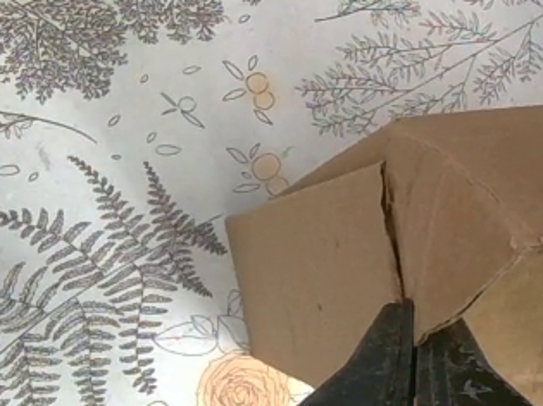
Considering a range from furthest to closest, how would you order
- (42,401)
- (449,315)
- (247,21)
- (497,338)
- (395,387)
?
(247,21) > (42,401) > (497,338) > (449,315) > (395,387)

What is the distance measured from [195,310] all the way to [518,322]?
0.608 ft

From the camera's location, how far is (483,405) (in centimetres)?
8.6

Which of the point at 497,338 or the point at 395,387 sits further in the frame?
the point at 497,338

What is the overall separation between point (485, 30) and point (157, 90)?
16.1 centimetres

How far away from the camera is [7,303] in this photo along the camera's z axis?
30.8 cm

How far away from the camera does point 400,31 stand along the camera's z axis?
1.150 feet

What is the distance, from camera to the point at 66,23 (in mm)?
319

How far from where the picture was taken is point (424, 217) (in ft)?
0.462

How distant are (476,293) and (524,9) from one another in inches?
11.41

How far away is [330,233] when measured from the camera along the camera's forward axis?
0.633 ft

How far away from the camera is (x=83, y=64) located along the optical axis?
319mm

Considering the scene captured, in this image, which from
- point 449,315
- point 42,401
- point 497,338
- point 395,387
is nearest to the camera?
point 395,387

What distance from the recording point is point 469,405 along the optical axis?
0.284ft

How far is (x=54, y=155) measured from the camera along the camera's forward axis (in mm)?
314

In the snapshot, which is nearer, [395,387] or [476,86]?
[395,387]

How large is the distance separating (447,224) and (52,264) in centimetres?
21.4

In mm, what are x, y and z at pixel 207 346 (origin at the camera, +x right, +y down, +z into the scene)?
(-25, 60, 322)

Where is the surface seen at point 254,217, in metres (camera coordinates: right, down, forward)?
(-0.005, 0.005, 0.275)

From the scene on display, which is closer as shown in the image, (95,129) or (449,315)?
(449,315)

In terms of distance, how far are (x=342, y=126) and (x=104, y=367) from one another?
0.143 metres

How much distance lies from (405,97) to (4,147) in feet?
0.556

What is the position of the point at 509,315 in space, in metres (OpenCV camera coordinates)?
(0.053, 0.025, 0.158)
